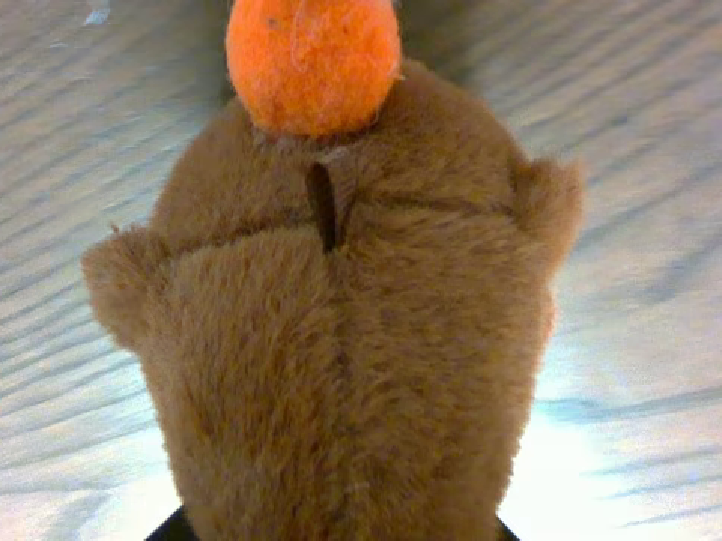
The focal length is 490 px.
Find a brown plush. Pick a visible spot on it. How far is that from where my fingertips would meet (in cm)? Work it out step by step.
Where the fingertips would meet: pixel (333, 447), depth ≈ 9.5 cm
Brown plush: pixel (336, 346), depth ≈ 5.8 cm
Ahead = object depth - fingertip depth = 5.8 - 9.5 = -3.7 cm
Right of the fingertips ≈ 0.0 cm
Down from the fingertips ≈ -2.6 cm
Total distance = √(ahead² + right² + down²) = √((-3.7)² + 0.0² + (-2.6)²) = 4.5 cm
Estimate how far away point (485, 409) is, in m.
0.060
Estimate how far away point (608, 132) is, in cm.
10.6
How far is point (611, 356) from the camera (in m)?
0.132
